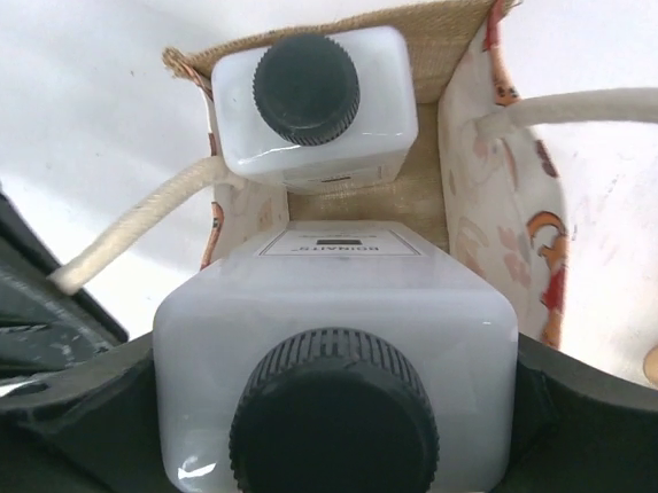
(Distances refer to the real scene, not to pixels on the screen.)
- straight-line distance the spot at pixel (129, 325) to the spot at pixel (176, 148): 5.6 inches
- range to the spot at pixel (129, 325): 14.0 inches
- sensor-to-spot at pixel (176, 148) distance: 13.5 inches
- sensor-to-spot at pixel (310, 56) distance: 5.9 inches
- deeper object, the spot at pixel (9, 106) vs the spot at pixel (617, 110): The spot at pixel (9, 106)
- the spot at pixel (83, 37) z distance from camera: 13.6 inches
